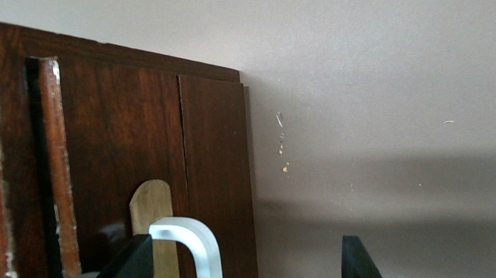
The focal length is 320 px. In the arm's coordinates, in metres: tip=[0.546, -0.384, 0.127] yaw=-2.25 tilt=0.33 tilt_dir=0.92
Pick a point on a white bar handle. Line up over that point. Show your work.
White bar handle: pixel (199, 264)
Where the gripper would land: (306, 174)
Gap right in the picture ≈ -0.018 m
Gap up in the picture ≈ -0.004 m
Picture right, in the arm's axes = (cos(yaw), sin(yaw)) = (cos(-2.25), sin(-2.25)) = (-0.628, -0.778)
Picture up, in the arm's axes = (-sin(yaw), cos(yaw)) = (0.778, -0.628)
Move = gap right · picture right + gap up · picture up = -0.018 · (-0.628, -0.778) + (-0.004) · (0.778, -0.628) = (0.008, 0.017) m
Target = tip + move = (0.546, -0.384) + (0.008, 0.017) = (0.554, -0.367) m
Length of the move = √(0.008² + 0.017²) = 0.019 m
Lined up to begin with (within 0.02 m)? 0.019 < 0.02, so yes
